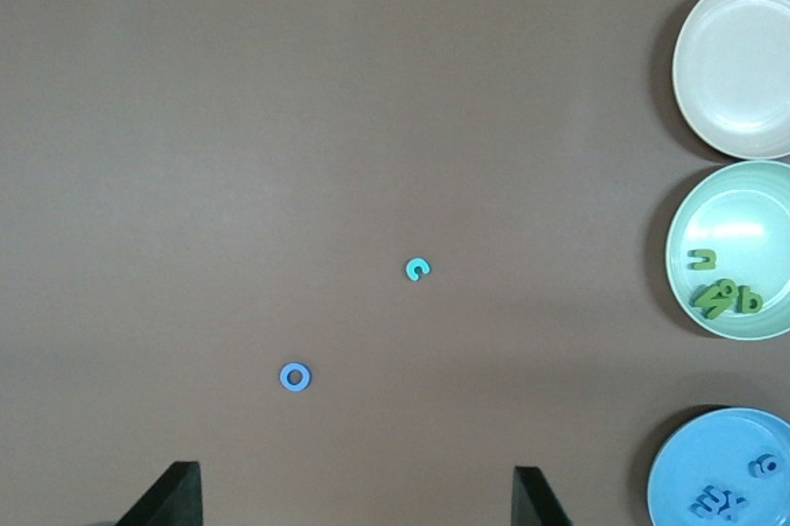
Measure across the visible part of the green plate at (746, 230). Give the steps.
True size: about 19.6 cm
Edges: (744, 161), (744, 339)
Size in the image = 339 - 161 = 178 px
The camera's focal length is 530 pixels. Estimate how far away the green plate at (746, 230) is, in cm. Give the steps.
Depth = focal length * true size / size in the image = 530 * 19.6 / 178 = 58.4 cm
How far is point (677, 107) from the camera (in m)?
0.58
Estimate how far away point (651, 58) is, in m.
0.58
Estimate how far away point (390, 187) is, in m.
0.59
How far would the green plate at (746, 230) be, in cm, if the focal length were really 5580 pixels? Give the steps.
Depth = focal length * true size / size in the image = 5580 * 19.6 / 178 = 614.4 cm
